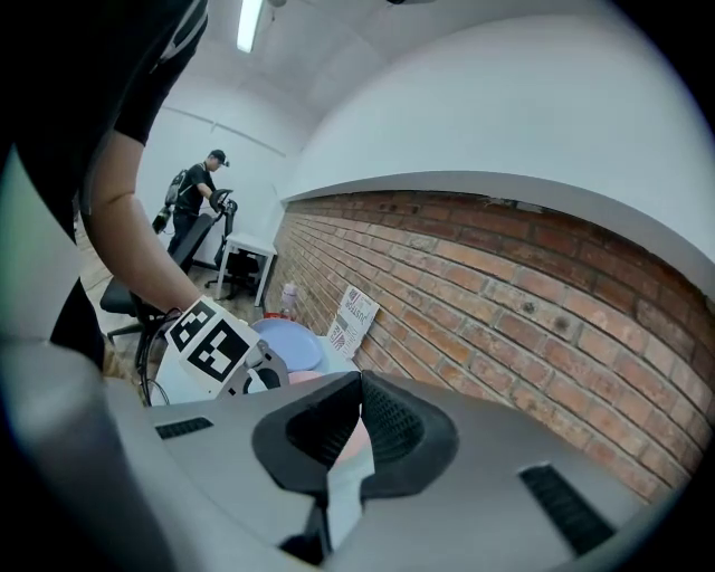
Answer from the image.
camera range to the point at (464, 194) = 0.50 m
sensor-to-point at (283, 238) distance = 2.30 m
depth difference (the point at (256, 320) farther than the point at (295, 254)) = 0.29 m
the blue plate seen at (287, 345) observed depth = 0.60 m
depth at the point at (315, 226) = 1.48 m
